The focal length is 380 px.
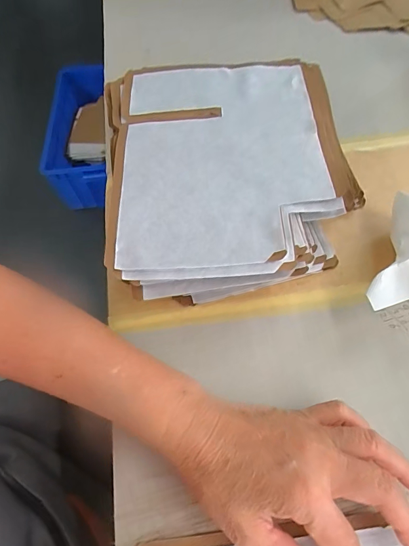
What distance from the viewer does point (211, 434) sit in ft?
0.753

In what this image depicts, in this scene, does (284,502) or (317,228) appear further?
(317,228)

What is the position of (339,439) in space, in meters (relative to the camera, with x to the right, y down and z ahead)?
(0.085, 0.105, 0.236)

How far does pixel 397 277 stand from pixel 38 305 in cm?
26.3

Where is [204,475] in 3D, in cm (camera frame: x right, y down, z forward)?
(0.0, 12.0, 22.0)

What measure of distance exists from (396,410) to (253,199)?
199 millimetres

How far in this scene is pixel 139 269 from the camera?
0.292 meters

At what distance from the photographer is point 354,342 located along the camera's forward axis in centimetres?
30.6

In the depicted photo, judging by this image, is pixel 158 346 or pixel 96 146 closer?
pixel 158 346

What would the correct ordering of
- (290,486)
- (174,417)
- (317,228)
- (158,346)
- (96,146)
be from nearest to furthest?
(290,486) < (174,417) < (158,346) < (317,228) < (96,146)

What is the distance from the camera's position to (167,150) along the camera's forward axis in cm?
35.3

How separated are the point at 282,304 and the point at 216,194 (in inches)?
4.32

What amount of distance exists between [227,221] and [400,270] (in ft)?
0.454

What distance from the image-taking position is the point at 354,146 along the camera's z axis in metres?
0.407

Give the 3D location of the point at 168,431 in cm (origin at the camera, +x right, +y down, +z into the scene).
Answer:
(-2.3, 9.9, 23.1)

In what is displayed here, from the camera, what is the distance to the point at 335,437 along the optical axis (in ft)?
0.776

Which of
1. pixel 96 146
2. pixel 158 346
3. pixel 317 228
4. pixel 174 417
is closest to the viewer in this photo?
pixel 174 417

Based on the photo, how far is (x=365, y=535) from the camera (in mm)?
242

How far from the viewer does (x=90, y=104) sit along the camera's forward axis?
4.368 ft

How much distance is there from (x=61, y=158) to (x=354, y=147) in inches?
42.72

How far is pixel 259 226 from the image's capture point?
0.304 m

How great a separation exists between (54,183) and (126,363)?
1046 millimetres

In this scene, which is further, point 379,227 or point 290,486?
point 379,227
